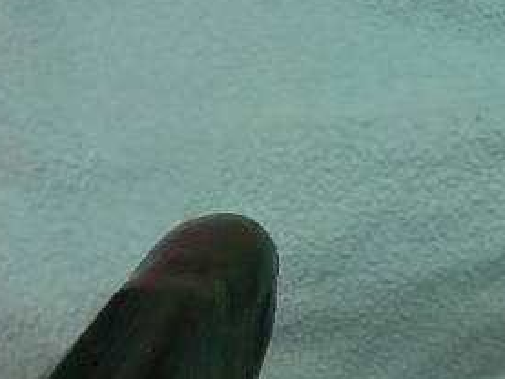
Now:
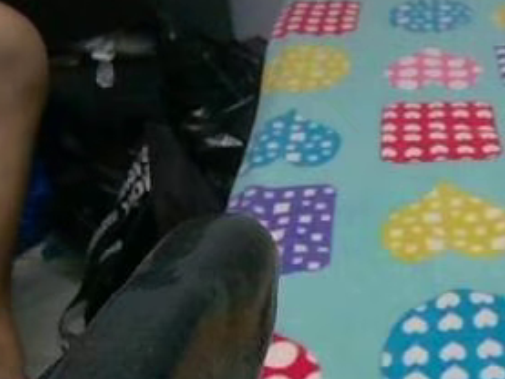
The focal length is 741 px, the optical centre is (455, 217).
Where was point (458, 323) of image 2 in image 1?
out of view
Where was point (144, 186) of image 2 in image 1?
out of view
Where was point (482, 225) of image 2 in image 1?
out of view
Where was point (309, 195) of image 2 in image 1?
out of view
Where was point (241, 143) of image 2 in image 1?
out of view
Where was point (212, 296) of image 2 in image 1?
on the gripper
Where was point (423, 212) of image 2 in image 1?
out of view
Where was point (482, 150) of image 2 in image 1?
out of view
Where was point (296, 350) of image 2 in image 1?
out of view
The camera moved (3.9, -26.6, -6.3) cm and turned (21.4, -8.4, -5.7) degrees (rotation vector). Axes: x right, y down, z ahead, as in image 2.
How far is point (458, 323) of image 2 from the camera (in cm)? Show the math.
Same point in image 1: out of view, so can't triangulate
Estimated depth ≈ 60.6 cm
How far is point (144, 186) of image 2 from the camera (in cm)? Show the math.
Same point in image 1: out of view, so can't triangulate
Estimated depth ≈ 90.3 cm
